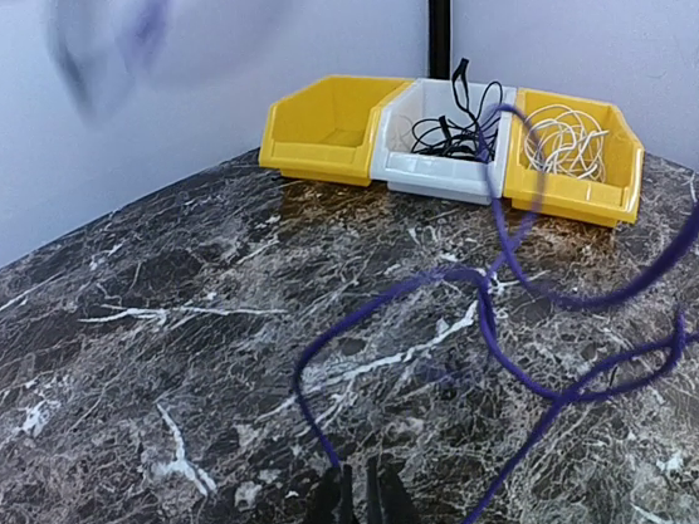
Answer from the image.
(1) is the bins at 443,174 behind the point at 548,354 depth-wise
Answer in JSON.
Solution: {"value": true}
